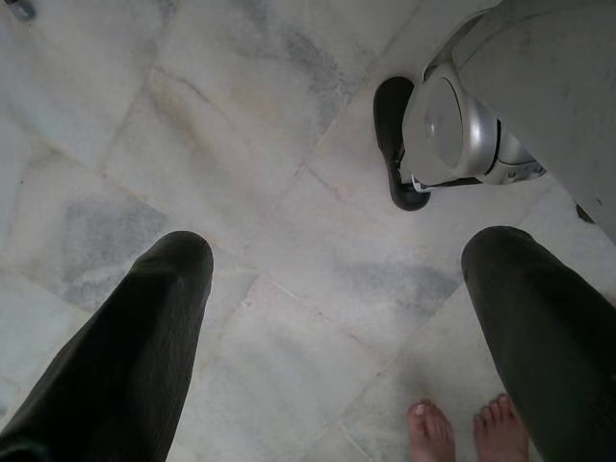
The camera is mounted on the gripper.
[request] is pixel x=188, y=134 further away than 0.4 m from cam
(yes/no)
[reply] Yes.
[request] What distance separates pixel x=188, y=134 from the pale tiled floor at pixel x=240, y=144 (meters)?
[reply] 0.082 m.
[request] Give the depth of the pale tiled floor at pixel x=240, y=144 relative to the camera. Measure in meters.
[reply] 0.593 m.
